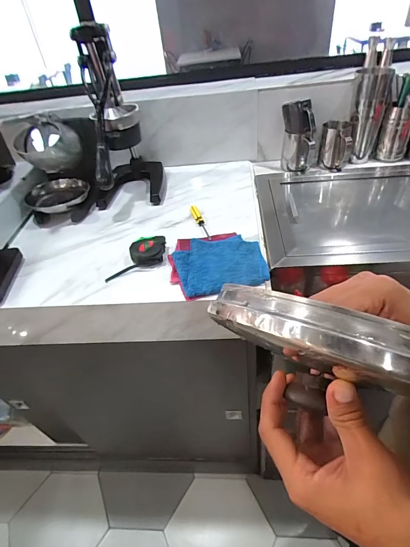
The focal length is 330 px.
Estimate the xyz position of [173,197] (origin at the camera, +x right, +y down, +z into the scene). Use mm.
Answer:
(-83, -204, 880)

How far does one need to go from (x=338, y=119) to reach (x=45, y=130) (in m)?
0.744

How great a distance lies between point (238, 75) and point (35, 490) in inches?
63.01

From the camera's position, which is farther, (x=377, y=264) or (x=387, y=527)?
(x=377, y=264)

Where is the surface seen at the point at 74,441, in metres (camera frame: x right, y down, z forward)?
(-0.496, 0.635, 1.241)

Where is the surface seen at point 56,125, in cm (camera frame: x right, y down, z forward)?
(-35.0, -34.7, 77.0)

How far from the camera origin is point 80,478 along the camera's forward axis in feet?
4.091

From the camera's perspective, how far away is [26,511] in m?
1.177

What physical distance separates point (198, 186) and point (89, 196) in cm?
28.8

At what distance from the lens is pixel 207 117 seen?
92.0 centimetres

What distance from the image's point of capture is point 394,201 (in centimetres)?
94.9

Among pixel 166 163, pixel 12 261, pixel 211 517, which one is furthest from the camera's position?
pixel 211 517

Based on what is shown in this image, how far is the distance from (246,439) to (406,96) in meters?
1.106

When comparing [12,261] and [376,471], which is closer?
[376,471]

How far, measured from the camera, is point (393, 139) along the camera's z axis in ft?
2.884

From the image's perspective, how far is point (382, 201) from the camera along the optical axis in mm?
950

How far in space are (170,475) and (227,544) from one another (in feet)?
0.948

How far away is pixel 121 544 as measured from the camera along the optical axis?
1.086 metres

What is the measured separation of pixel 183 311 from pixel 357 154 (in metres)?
0.704

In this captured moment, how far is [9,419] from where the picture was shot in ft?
4.050

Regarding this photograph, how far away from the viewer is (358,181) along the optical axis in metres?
0.869

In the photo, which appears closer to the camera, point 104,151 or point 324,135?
point 104,151

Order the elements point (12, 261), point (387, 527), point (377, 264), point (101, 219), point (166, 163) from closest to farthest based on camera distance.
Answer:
point (387, 527) → point (377, 264) → point (12, 261) → point (101, 219) → point (166, 163)
